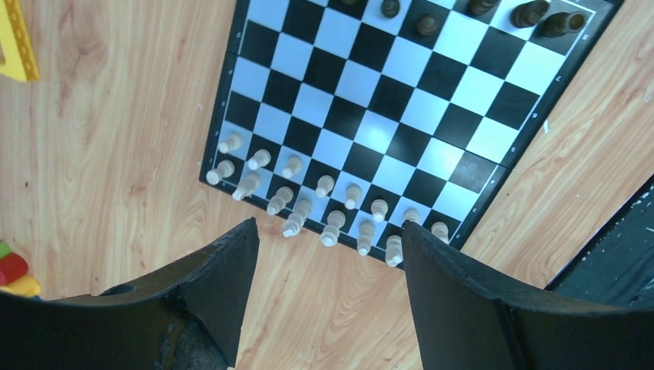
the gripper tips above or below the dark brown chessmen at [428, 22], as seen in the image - Below
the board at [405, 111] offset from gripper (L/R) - Right: 64mm
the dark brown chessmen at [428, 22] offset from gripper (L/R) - Right: 73mm
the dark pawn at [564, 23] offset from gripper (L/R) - Right: 158mm
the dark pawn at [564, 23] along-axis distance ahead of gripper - 148mm
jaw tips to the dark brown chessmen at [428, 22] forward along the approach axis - 175mm
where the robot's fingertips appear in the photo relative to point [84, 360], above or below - Above
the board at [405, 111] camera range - 293mm
